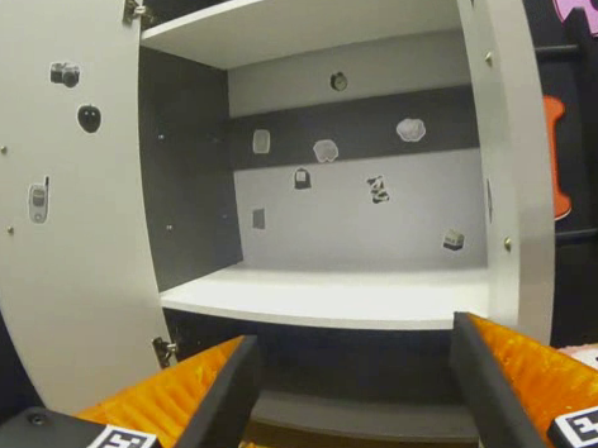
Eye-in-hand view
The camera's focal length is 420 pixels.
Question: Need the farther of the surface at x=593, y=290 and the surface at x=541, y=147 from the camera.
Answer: The surface at x=593, y=290

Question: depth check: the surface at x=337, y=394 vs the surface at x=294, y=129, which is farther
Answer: The surface at x=294, y=129

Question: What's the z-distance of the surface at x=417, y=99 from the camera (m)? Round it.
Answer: 0.65 m

